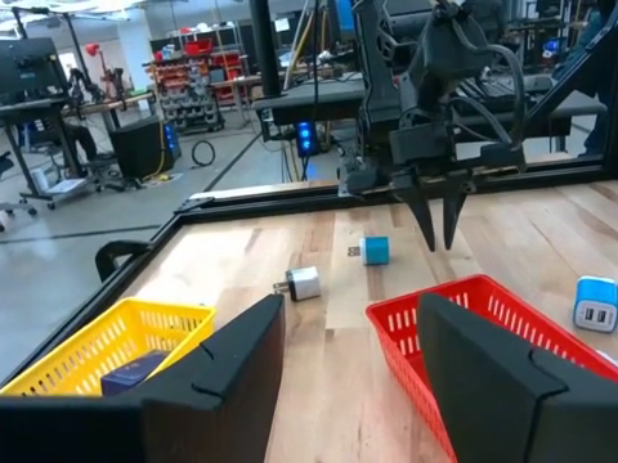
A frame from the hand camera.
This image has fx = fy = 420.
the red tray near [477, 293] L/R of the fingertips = right
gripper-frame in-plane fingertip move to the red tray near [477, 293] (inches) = right: 4.9 / down: 4.4
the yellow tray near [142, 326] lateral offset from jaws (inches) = left: 7.0
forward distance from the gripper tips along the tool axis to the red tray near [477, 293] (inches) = 8.6
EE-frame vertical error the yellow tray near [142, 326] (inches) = down: 6.4
